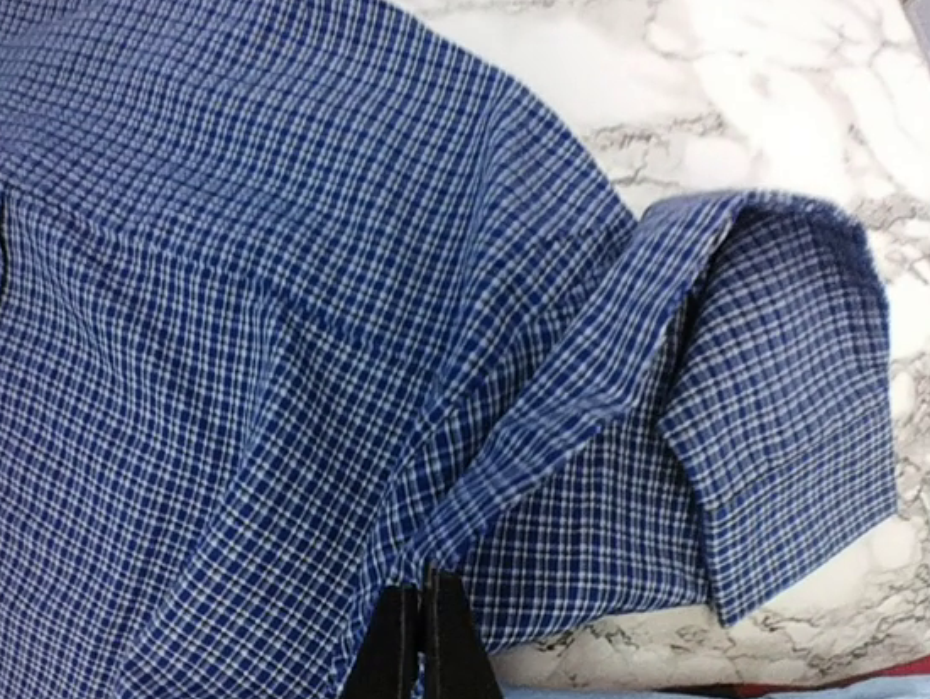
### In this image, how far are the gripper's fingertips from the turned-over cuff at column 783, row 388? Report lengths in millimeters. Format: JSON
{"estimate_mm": 156}

